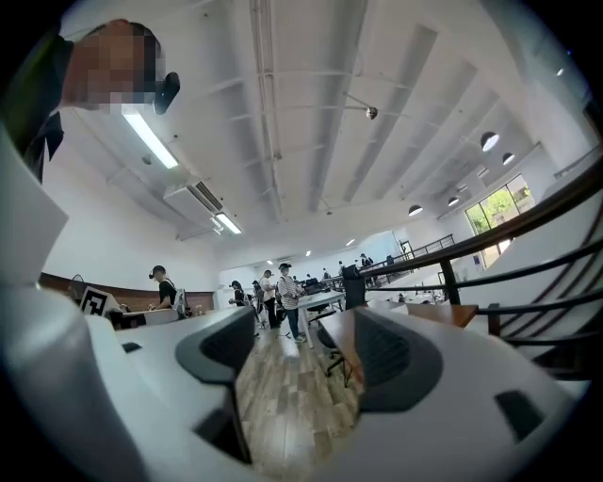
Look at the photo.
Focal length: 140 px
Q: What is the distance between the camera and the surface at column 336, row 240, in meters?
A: 5.052 m.
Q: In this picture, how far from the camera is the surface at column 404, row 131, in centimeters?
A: It's 254.4 cm away.
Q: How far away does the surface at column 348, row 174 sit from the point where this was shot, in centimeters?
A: About 393.2 cm.
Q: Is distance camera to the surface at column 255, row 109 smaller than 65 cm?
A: No
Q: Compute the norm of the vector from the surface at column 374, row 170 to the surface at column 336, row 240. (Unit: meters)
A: 2.653 m
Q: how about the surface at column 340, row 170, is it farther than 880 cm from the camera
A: No
